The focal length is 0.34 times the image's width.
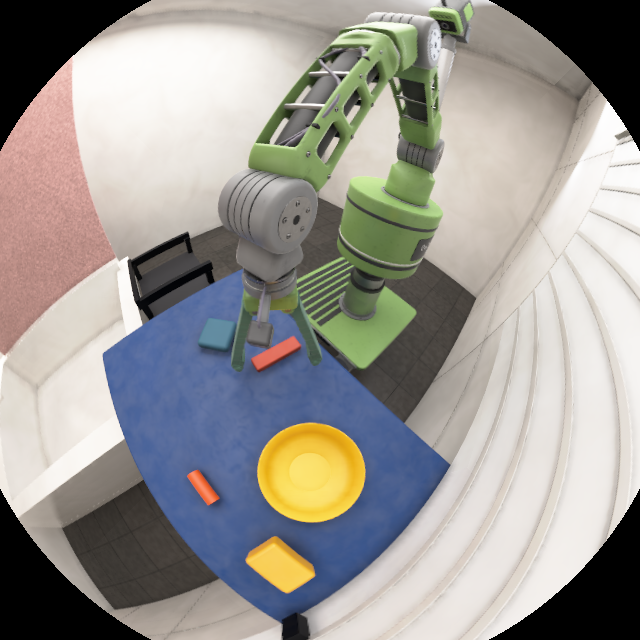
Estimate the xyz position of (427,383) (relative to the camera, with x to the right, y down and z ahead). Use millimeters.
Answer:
(795, 470, 1433)

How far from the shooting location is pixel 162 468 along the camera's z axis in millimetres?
295

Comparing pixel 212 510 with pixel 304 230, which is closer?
pixel 304 230

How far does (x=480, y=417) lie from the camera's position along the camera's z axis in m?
0.420

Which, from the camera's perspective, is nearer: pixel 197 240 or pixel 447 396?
pixel 447 396

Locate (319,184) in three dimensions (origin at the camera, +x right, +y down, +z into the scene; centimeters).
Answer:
(0.0, -13.1, 18.3)

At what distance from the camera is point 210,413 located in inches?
15.56

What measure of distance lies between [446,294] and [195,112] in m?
3.213

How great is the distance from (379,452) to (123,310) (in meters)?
1.256

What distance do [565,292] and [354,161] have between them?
2928mm

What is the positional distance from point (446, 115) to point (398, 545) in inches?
115.79

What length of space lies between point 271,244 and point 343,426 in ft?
1.280

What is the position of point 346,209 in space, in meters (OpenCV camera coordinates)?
(0.089, -0.370, 0.663)

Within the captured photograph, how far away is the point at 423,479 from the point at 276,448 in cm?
33.0

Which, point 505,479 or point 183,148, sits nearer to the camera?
point 505,479

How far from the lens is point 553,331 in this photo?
0.308 m

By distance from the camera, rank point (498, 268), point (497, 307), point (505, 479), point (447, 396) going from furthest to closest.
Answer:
point (498, 268) > point (497, 307) > point (447, 396) > point (505, 479)

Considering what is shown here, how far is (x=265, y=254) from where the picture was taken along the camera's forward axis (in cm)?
21.1

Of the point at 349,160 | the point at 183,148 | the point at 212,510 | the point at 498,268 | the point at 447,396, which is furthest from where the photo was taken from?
the point at 349,160

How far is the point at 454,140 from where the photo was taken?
1376 millimetres

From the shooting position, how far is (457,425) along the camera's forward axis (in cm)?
59.4

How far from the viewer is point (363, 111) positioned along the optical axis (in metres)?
0.152

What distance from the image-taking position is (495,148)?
1.120m
